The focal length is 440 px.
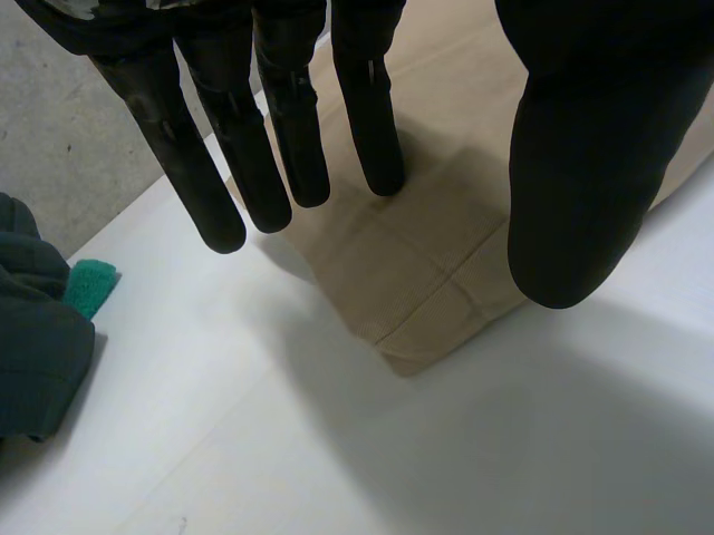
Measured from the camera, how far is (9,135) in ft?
1.75

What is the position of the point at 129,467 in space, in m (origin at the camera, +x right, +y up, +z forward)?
(-0.103, -0.089, 0.195)

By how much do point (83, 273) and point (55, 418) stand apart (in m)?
0.15

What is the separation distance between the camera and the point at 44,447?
9.36 inches

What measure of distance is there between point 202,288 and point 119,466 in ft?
0.36

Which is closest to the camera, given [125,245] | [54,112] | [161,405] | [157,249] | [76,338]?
[161,405]

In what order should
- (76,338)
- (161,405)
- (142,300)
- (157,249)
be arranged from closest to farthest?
(161,405) < (76,338) < (142,300) < (157,249)

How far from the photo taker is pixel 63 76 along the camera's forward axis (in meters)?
0.54

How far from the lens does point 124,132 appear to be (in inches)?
23.36

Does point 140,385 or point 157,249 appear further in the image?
point 157,249

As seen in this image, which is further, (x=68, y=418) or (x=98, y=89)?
(x=98, y=89)

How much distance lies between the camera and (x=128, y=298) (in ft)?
1.06

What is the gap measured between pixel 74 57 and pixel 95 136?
9.5 centimetres

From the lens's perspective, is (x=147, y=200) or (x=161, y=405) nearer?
(x=161, y=405)

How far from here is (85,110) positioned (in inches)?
22.22

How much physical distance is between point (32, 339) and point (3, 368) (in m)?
0.02

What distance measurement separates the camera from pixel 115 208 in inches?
24.15

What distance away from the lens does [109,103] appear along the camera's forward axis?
575 mm

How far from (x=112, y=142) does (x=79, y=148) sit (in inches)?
1.57

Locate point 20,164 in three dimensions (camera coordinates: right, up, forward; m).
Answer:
(-0.424, 0.135, 0.545)

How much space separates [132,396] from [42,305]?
8.2 cm

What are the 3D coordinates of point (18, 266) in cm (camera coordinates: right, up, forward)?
(-27.1, 0.3, 34.7)

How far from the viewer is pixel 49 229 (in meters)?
0.58
